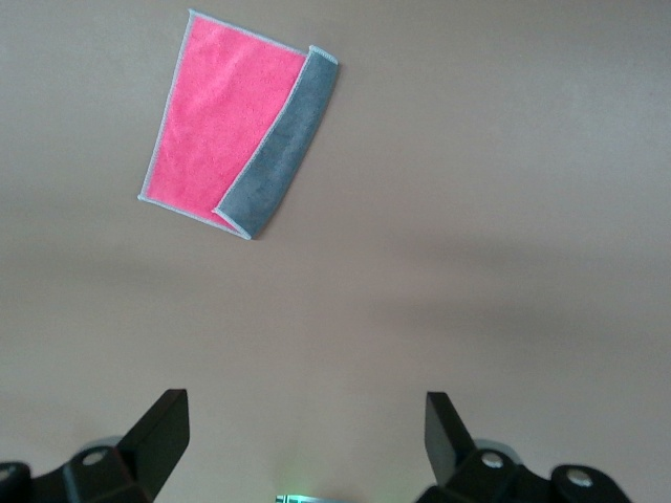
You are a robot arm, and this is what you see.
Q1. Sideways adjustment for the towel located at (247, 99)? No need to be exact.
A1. I'd say 10 centimetres left.

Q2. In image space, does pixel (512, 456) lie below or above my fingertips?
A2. Pixel (512, 456) appears below the fingertips in the 2D image.

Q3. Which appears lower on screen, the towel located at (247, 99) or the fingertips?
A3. The fingertips are lower in the image.

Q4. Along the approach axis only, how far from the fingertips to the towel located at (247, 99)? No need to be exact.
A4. 37 centimetres forward.

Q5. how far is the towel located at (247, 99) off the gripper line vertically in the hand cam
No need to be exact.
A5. 21 centimetres up.

